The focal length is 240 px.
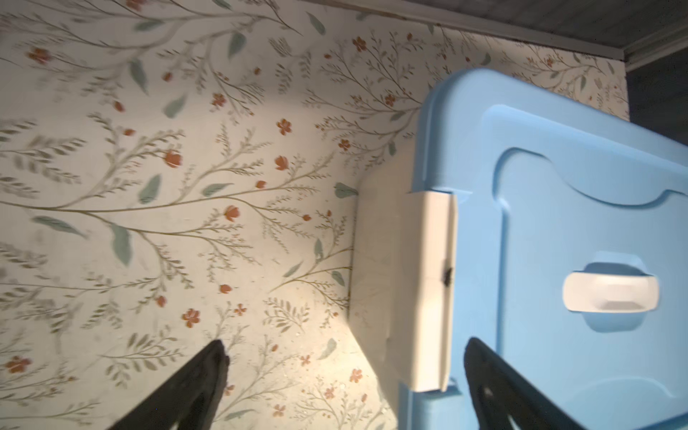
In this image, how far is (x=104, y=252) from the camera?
223mm

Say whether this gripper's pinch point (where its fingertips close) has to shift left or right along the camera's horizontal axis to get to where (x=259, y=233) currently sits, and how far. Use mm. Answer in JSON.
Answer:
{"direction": "left", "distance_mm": 93}

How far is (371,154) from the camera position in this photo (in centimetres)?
31.4

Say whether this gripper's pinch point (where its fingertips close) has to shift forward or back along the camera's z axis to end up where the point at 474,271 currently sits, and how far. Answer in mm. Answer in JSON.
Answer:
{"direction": "forward", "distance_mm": 38}

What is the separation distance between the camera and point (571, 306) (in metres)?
0.16

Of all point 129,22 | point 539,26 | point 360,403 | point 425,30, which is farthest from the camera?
point 539,26

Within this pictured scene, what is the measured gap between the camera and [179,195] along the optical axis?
244mm

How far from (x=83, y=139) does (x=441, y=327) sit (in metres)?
0.33

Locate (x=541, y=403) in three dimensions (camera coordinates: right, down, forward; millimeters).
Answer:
(52, 46, 63)

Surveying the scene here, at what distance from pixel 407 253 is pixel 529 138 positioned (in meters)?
0.10

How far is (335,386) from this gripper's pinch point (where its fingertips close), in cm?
24.0

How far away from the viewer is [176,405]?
0.07 metres

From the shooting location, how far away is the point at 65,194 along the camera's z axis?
0.22 m

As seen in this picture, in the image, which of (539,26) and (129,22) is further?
(539,26)

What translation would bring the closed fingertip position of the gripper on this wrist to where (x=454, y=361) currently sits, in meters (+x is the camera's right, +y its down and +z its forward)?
(0.058, 0.020, 0.031)

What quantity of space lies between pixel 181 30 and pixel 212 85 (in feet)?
0.18

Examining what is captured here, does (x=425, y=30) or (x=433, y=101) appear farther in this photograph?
(x=425, y=30)

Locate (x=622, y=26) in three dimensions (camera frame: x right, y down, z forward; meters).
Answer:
(0.539, -0.343, 0.469)

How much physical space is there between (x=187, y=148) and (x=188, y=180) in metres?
0.03

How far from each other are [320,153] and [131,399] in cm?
29.5

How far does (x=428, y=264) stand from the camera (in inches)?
4.88

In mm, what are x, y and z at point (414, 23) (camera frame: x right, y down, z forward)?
(99, -253, 341)

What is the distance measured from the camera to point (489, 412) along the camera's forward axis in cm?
8.1

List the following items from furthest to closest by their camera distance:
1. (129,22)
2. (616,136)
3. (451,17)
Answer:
1. (451,17)
2. (129,22)
3. (616,136)

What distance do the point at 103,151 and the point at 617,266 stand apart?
1.422 feet

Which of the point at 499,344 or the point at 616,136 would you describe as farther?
the point at 616,136

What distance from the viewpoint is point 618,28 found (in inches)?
18.52
